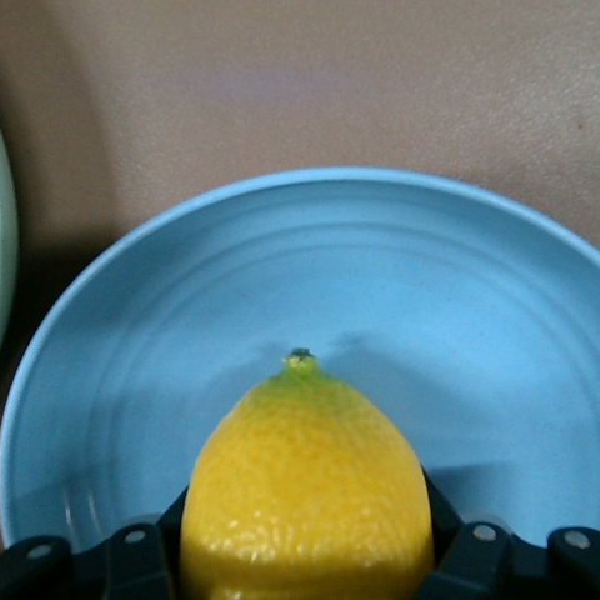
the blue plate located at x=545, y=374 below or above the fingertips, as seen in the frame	above
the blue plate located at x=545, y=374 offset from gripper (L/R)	0.06 m right
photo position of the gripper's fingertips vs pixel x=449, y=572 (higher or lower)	higher
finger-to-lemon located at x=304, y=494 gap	0.07 m
